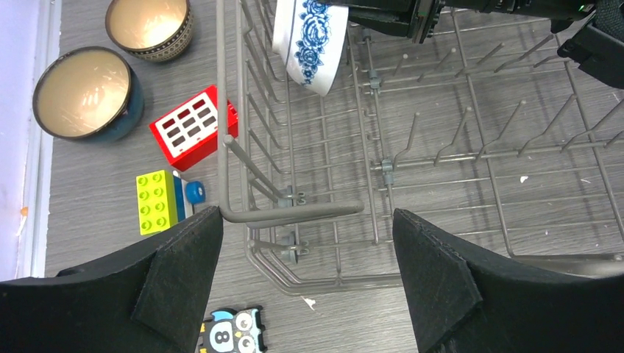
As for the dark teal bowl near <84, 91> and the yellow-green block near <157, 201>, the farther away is the dark teal bowl.
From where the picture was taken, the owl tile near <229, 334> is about 33.2 centimeters away.
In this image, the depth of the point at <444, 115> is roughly 39.0 centimeters.
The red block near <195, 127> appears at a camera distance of 38.4 centimeters.
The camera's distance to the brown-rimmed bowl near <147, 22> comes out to 42.5 centimeters.
